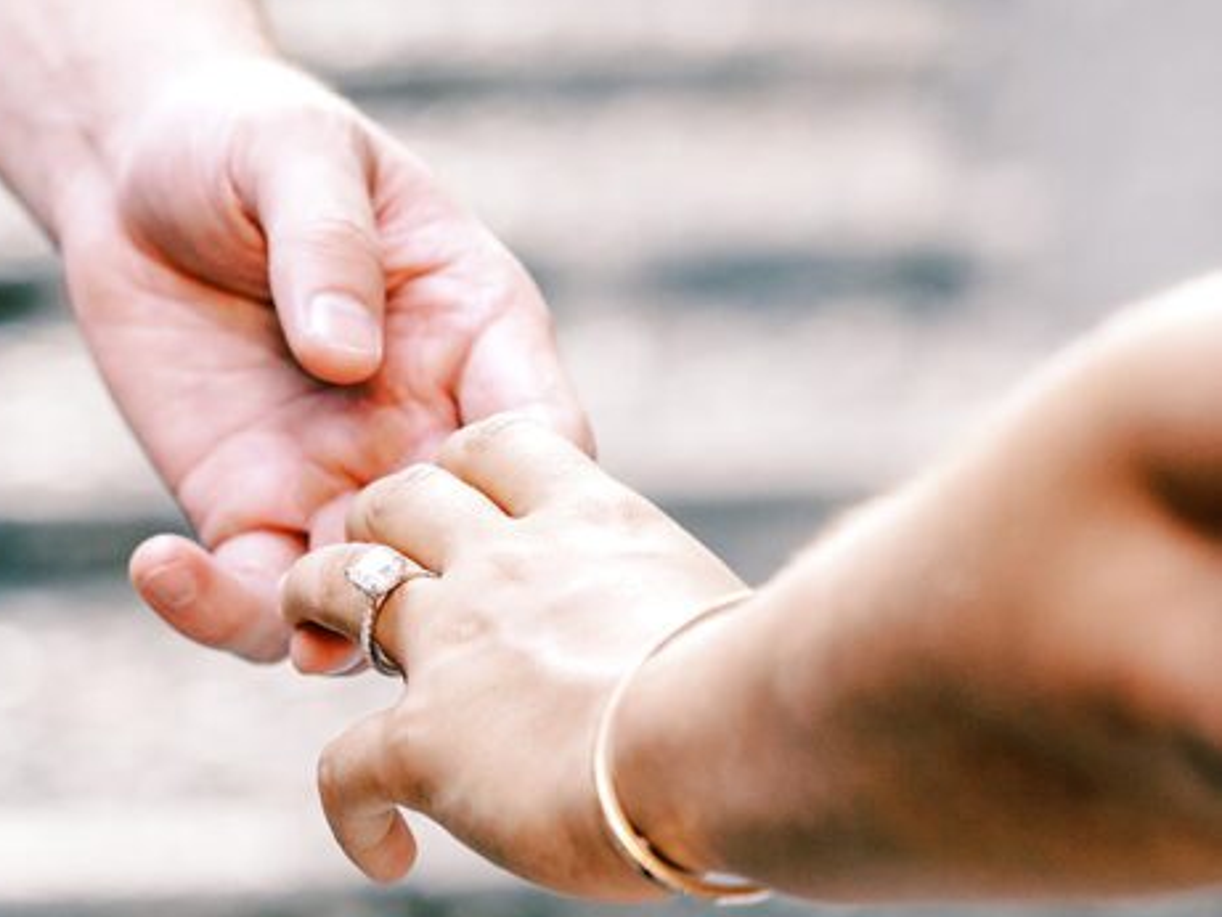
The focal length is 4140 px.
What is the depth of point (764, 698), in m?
0.773
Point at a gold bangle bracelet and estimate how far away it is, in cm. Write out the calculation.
Position in the image: (616, 809)
Endpoints: (648, 650), (682, 897)
Span in the image = sqrt((682 - 648)^2 + (897 - 650)^2) = 249 px
Physical span ≈ 5.0 cm
Distance = focal length * physical span / span in the image = 4140 * 5.0 / 249 = 83.1 cm
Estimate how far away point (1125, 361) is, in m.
0.697
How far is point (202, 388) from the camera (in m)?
1.024
